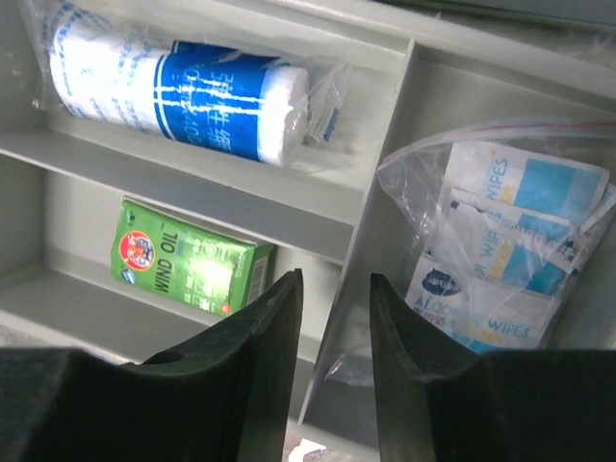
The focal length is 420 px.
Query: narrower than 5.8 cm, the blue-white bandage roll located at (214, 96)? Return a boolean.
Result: True
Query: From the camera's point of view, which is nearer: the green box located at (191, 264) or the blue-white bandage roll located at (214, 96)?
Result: The blue-white bandage roll is in front.
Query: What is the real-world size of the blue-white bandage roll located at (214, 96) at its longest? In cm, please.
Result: Maybe 8.4 cm.
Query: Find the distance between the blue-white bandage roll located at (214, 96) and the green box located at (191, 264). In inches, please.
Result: My estimate is 2.5 in.
